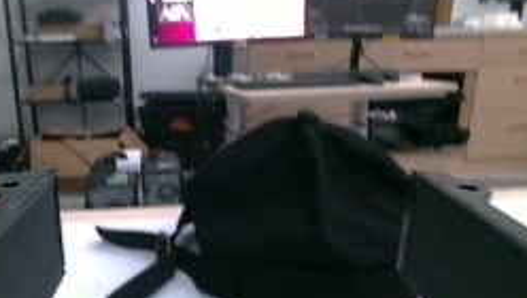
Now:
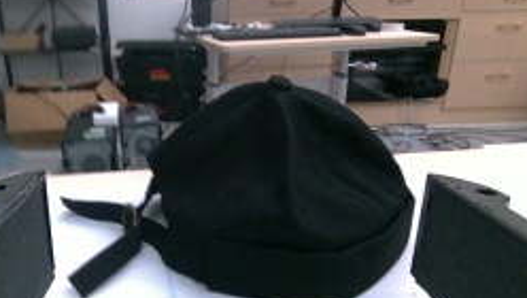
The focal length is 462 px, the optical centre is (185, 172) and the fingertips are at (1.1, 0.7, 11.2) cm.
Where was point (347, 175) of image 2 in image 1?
[374, 203]
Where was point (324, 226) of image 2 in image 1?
[354, 249]
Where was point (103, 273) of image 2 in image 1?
[138, 295]
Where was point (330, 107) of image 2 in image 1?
[355, 141]
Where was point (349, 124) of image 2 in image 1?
[374, 156]
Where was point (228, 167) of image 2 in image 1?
[259, 195]
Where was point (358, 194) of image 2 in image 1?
[385, 221]
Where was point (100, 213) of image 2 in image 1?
[134, 242]
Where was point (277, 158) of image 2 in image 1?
[307, 186]
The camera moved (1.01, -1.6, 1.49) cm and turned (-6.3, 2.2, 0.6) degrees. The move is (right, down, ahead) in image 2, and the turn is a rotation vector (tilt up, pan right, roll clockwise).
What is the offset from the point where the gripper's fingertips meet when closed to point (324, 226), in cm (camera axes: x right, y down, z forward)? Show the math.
In image 1: (354, 249)
Lens distortion: small
With the camera's turn undone = (354, 249) rotated by (6.3, -2.2, -0.6) degrees = (333, 195)
Parallax in y = 195 - 226 = -31 px
Pixels from centre = 195 - 172 = 23 px
Depth = (focal length × move down - pixels from centre × move ahead) / parallax = (462 × (-1.6) - 23 × 1.49) / (-31) = (-739.2 - 34.27) / (-31) = -773.47 / (-31) = 25.0 cm
Right of the camera = (x - centre x) × depth / focal length = (324 - 185) × 25.0 / 462 = 7.5 cm
Down from the camera = (y - centre y) × depth / focal length = (226 - 172) × 25.0 / 462 = 2.9 cm
Offset = (right, down, depth) - fingertips = (7.5, 2.9, 25.0) - (1.1, 0.7, 11.2) = (6.4, 2.2, 13.8) cm
If I closed now, would that point be between the fingertips? no
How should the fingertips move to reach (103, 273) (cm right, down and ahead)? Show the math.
In image 1: (138, 295)
Lens distortion: small
With the camera's turn undone = (138, 295) rotated by (6.3, -2.2, -0.6) degrees = (122, 243)
Parallax in y = 243 - 273 = -30 px
Pixels from centre = 243 - 172 = 71 px
Depth = (focal length × move down - pixels from centre × move ahead) / parallax = (462 × (-1.6) - 71 × 1.49) / (-30) = (-739.2 - 105.79) / (-30) = -844.99 / (-30) = 28.2 cm
Right of the camera = (x - centre x) × depth / focal length = (103 - 185) × 28.2 / 462 = -5.0 cm
Down from the camera = (y - centre y) × depth / focal length = (273 - 172) × 28.2 / 462 = 6.2 cm
Offset = (right, down, depth) - fingertips = (-5.0, 6.2, 28.2) - (1.1, 0.7, 11.2) = (-6.1, 5.5, 17.0) cm
If I closed now, would that point be between the fingertips? no
